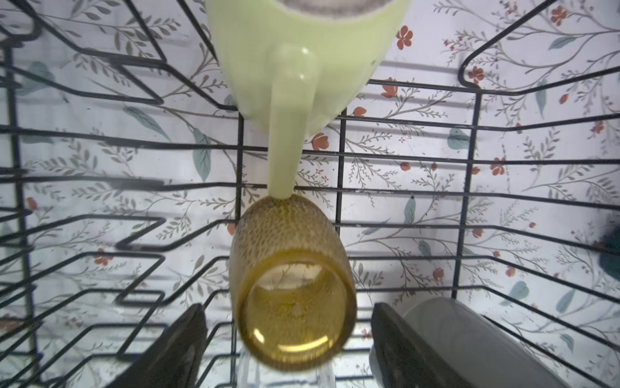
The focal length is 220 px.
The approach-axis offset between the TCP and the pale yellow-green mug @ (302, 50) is 0.9 cm.
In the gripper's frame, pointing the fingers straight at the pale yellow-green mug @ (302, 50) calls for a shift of 0.4 cm right and 9.3 cm up.
